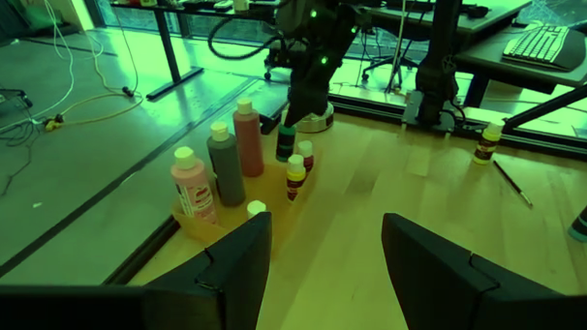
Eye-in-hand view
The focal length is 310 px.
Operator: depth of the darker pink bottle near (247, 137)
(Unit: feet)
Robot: 2.0 ft.
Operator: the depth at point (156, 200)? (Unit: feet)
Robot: 5.9 ft.
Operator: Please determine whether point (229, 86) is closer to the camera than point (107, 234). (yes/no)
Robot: No.
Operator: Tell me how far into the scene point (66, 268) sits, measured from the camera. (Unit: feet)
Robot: 4.8 ft.
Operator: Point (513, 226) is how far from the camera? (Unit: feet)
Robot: 1.8 ft.
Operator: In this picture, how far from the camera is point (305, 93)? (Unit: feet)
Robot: 1.5 ft.
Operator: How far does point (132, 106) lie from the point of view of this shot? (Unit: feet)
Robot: 8.9 ft.
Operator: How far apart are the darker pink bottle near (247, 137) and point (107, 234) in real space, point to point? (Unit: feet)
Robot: 4.6 ft.
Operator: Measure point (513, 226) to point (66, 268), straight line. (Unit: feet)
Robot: 5.8 ft.
